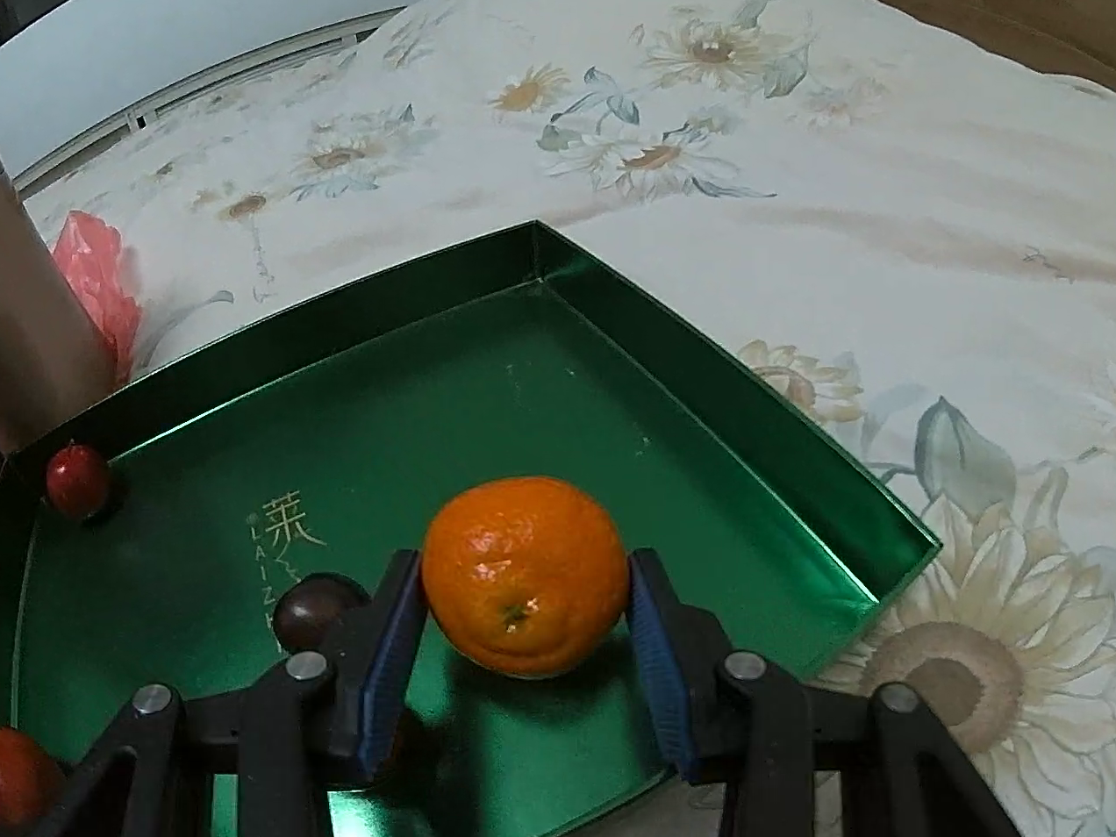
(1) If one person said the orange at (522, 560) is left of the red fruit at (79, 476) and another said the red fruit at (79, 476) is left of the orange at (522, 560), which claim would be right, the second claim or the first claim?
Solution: the second claim
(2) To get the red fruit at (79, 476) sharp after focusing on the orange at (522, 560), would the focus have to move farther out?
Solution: yes
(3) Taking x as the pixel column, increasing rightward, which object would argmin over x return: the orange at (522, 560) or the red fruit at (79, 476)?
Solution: the red fruit
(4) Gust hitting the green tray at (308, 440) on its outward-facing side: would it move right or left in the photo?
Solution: right
